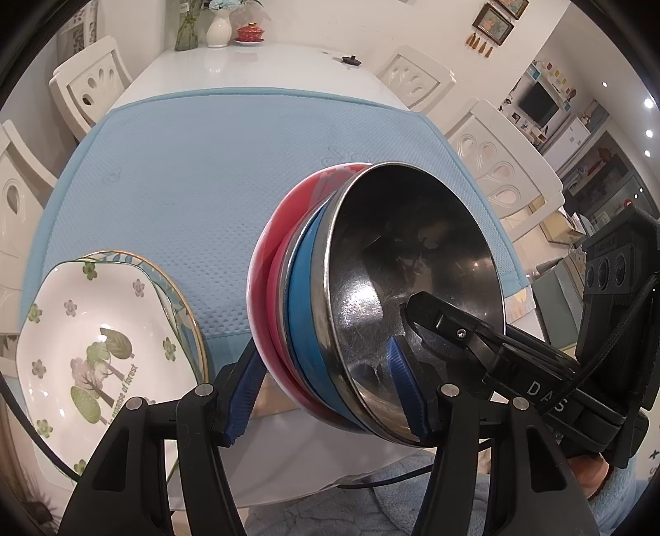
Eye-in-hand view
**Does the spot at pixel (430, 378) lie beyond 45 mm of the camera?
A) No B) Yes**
B

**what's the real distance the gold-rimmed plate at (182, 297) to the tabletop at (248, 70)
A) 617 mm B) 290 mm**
A

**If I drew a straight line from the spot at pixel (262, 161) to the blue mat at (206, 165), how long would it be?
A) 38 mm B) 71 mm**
B

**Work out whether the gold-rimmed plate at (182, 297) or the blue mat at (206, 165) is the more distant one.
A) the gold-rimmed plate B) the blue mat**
B

